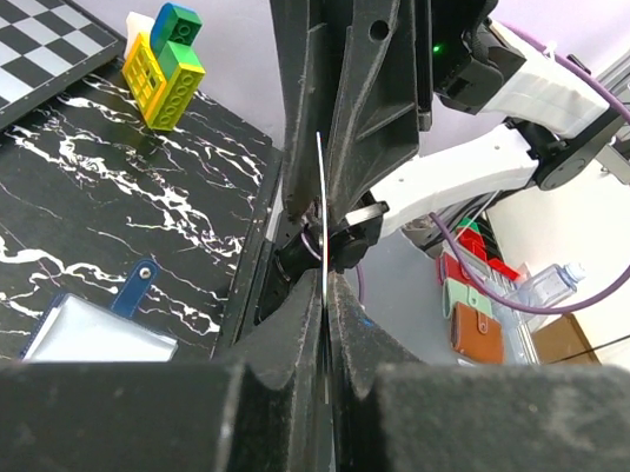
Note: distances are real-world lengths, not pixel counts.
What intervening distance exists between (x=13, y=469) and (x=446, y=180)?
0.49 meters

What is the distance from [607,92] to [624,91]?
25.1 centimetres

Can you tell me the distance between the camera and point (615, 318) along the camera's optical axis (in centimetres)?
230.1

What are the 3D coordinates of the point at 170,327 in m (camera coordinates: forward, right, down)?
(0.419, -0.129, 0.082)

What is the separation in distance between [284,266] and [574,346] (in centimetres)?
234.4

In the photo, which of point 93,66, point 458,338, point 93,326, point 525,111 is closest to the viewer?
point 93,326

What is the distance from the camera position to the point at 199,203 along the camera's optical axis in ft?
1.78

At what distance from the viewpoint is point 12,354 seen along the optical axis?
329mm

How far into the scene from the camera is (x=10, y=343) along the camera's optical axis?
33.4cm

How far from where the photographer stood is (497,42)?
320 millimetres

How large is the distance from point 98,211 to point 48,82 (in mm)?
157

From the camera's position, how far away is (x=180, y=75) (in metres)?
0.53

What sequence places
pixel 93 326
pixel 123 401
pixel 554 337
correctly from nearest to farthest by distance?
pixel 123 401
pixel 93 326
pixel 554 337

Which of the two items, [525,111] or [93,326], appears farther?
[525,111]

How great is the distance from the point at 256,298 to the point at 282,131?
0.33 metres

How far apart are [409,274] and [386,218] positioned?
290 mm

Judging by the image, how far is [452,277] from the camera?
774 millimetres

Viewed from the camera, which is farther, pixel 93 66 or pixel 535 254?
pixel 535 254

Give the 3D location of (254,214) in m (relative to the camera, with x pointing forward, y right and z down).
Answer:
(0.593, -0.076, -0.027)

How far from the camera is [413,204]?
1.573 ft

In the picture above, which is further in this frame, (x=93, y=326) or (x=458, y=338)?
(x=458, y=338)

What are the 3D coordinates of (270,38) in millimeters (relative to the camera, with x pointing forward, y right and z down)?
(651, -63, -281)

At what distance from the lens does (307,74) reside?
19.5 centimetres
